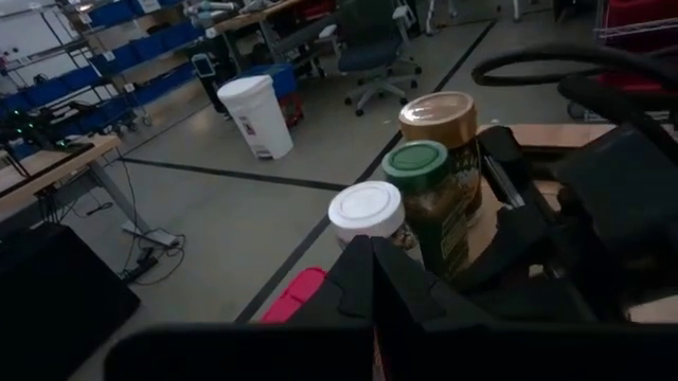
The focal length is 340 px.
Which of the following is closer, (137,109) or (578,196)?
(578,196)

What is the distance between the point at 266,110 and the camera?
258.2 cm

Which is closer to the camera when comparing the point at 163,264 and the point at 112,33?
the point at 163,264

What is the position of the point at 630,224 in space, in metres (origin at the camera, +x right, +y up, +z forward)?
(0.106, -0.011, 0.124)

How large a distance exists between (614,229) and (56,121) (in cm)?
264.5

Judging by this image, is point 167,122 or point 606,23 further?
point 167,122

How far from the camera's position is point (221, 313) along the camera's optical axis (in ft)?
5.21

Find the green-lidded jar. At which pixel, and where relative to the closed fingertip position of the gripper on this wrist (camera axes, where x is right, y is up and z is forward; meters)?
[430, 196], offset (0.048, 0.018, 0.114)

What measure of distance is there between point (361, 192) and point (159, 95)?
5.56 metres

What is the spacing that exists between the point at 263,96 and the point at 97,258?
1.49 m

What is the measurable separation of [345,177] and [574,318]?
82.71 inches

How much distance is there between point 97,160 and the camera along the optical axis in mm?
2035

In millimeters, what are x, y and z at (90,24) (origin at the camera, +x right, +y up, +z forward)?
(-3208, 2168, 4341)

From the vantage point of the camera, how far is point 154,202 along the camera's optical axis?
275.5 centimetres

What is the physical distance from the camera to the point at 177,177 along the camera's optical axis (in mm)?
3046

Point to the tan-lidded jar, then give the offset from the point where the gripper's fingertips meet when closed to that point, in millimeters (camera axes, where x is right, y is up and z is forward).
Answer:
(450,133), offset (74, 65, 153)

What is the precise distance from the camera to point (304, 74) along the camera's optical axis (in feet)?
13.98

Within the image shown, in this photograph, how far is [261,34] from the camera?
340.2 centimetres

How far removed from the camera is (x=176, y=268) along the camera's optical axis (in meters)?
1.97
